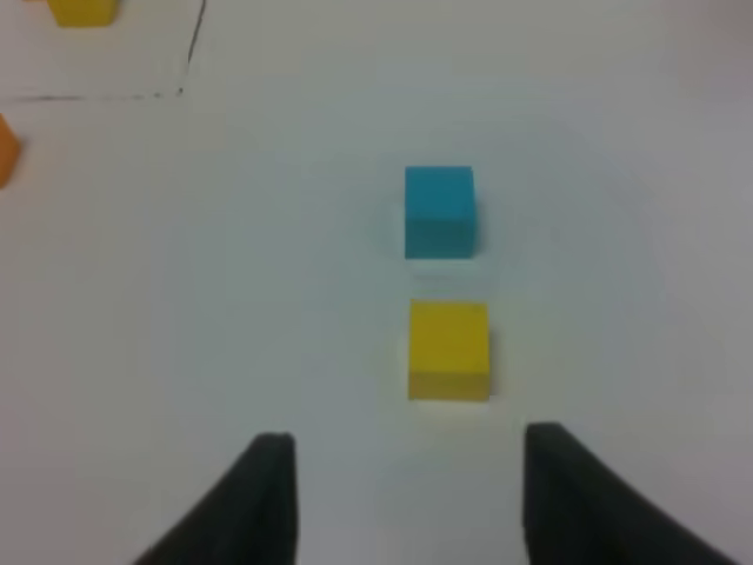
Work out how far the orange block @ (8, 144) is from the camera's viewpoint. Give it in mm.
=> About 464 mm
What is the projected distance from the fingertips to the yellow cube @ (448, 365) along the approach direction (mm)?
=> About 203 mm
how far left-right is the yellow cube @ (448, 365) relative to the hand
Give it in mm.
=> 37 mm to the right
